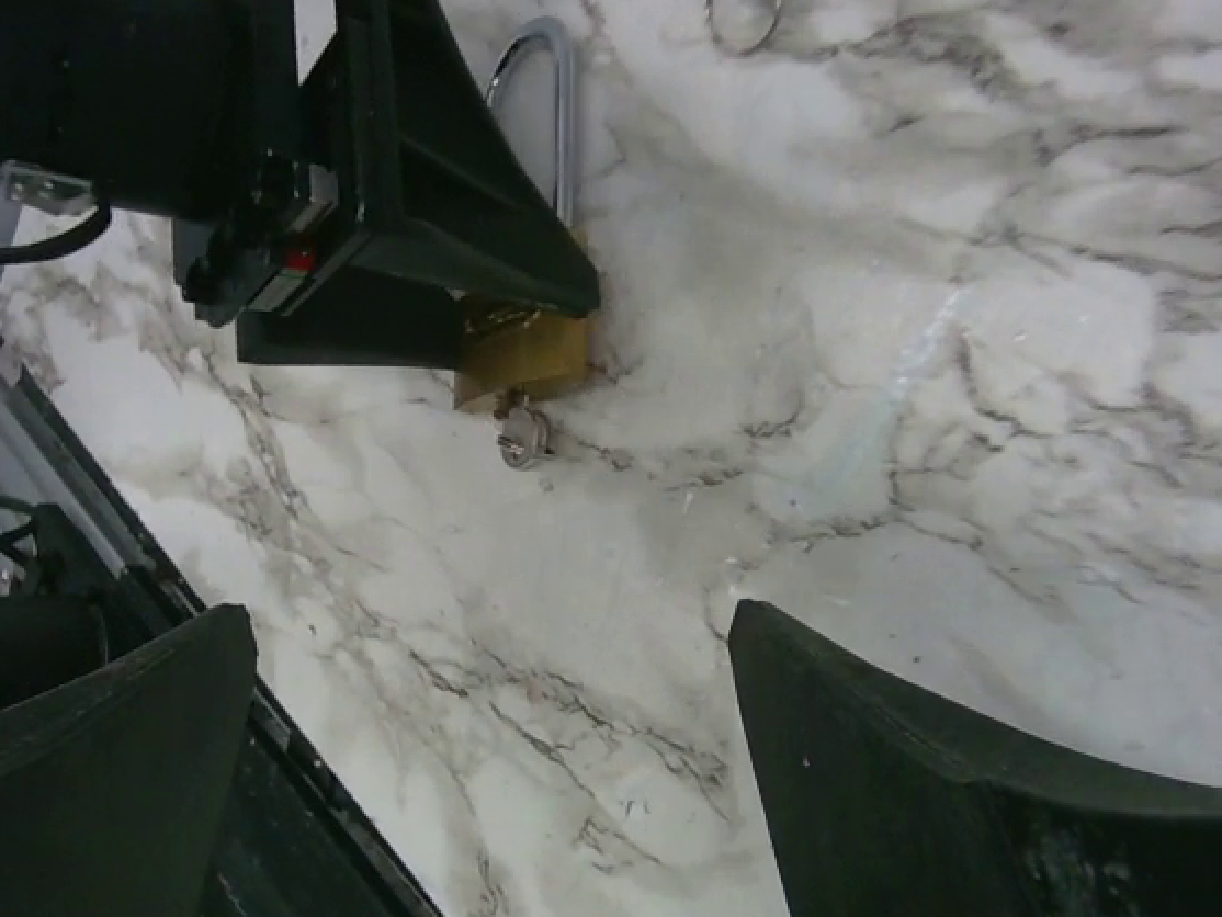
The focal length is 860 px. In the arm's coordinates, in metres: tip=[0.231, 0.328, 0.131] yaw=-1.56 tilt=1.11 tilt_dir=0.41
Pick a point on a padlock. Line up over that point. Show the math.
Padlock: at (523, 354)
Going straight down, the gripper lands at: (752, 612)
Error right in the image ≈ -0.065 m
Error up in the image ≈ 0.081 m
Image right, in the arm's axes = (cos(yaw), sin(yaw)) = (cos(-1.56), sin(-1.56)) = (0.011, -1.000)
Image up, in the arm's axes = (-sin(yaw), cos(yaw)) = (1.000, 0.011)
Move = error right * image right + error up * image up = -0.065 * (0.011, -1.000) + 0.081 * (1.000, 0.011) = (0.080, 0.066) m
Target = tip + move = (0.231, 0.328) + (0.080, 0.066) = (0.311, 0.394) m
Length of the move = sqrt(0.080^2 + 0.066^2) = 0.104 m
Lined up to begin with (within 0.02 m)? 0.104 >= 0.02, so no
